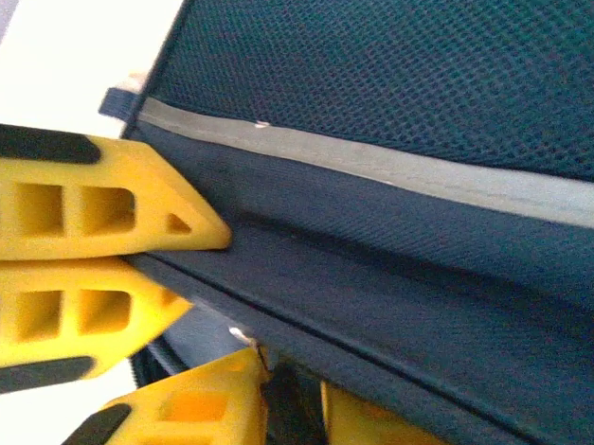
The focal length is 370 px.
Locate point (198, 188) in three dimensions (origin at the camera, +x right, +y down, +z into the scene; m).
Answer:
(-0.029, -0.010, 0.111)

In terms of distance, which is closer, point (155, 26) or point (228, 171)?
point (228, 171)

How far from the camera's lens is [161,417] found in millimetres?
60

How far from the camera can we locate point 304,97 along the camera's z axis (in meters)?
0.098

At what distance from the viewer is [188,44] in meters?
0.132

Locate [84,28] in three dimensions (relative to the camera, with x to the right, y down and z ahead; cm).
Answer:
(-20.9, -19.1, 36.3)

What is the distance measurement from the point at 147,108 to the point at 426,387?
12.2 cm

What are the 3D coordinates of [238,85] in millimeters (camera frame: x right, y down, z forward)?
(-18, -42, 113)

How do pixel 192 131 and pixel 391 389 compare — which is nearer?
pixel 391 389

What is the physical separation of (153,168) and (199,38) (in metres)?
0.070

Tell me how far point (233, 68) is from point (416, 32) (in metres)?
0.056

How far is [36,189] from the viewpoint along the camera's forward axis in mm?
73

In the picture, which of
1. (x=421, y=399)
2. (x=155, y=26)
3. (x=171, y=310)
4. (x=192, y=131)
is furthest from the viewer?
(x=155, y=26)

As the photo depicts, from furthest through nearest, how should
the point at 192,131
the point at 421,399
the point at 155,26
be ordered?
1. the point at 155,26
2. the point at 192,131
3. the point at 421,399

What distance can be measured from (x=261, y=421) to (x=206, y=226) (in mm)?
44

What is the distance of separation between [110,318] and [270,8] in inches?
3.95

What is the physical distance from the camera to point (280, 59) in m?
0.107

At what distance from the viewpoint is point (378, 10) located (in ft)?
0.316

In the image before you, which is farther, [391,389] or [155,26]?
[155,26]

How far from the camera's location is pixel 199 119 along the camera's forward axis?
117 millimetres

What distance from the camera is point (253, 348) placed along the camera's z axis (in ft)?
0.284

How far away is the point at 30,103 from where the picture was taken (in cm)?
37.8
